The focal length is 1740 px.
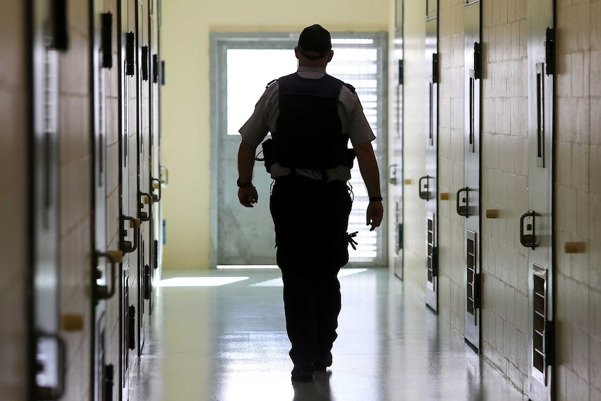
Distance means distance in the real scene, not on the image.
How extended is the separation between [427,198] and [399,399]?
428cm

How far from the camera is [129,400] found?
7.14 metres

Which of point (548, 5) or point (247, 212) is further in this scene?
point (247, 212)

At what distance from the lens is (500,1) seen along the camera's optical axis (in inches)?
317

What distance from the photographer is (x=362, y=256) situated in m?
15.1

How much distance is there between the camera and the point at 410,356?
8687 millimetres

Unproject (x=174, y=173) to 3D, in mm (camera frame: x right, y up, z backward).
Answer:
(-1063, 230, -14695)

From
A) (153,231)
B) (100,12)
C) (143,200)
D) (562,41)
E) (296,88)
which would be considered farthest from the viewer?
(153,231)

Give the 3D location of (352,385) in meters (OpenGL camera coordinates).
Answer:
(0.23, -0.81, -7.61)

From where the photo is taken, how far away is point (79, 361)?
4367 millimetres

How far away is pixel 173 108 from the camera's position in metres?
14.6

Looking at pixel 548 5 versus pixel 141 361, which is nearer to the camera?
pixel 548 5

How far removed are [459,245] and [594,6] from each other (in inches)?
168

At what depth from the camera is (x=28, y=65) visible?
3.04m

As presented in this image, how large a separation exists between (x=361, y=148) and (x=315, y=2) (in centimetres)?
705

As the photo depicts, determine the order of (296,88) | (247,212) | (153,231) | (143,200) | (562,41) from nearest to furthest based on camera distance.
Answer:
(562,41) → (296,88) → (143,200) → (153,231) → (247,212)

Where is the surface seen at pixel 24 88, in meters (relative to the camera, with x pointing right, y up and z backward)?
(-0.48, 0.19, -2.99)

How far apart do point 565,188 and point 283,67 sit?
8691mm

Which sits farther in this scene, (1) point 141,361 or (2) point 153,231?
(2) point 153,231

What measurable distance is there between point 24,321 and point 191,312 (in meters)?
7.99

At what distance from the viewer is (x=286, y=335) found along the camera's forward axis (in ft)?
31.5

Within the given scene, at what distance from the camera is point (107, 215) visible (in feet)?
18.0

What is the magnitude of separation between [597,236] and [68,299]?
2.26 metres
